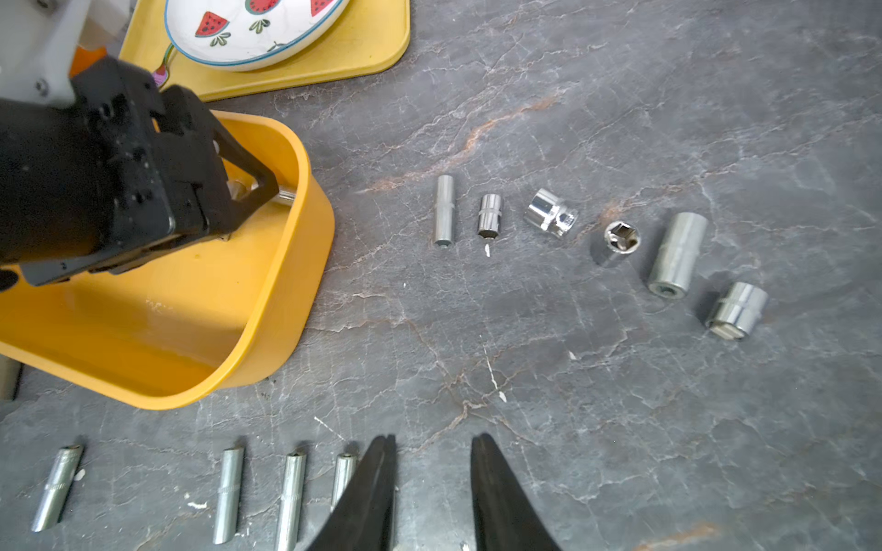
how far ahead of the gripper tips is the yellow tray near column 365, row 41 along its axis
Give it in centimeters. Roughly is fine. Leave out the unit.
28

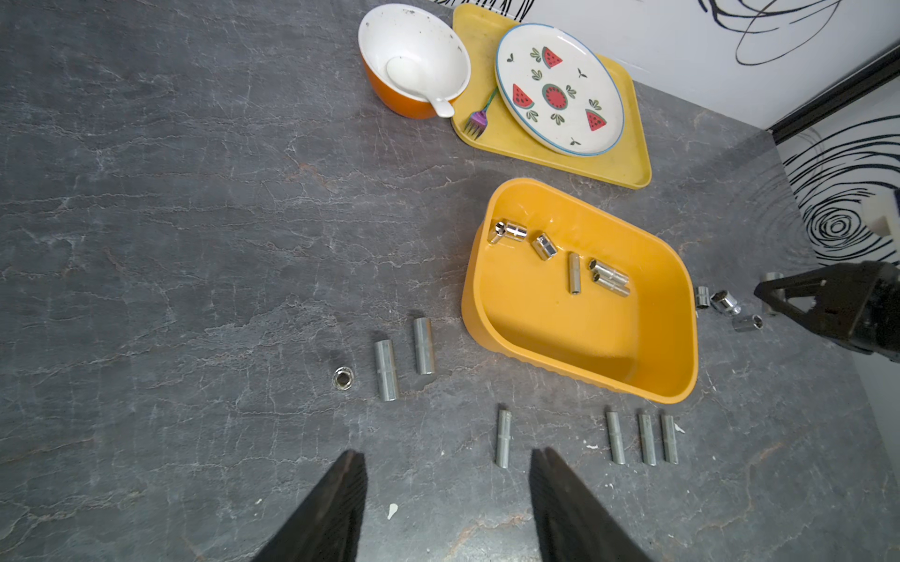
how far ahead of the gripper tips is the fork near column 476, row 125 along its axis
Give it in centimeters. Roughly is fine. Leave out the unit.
36

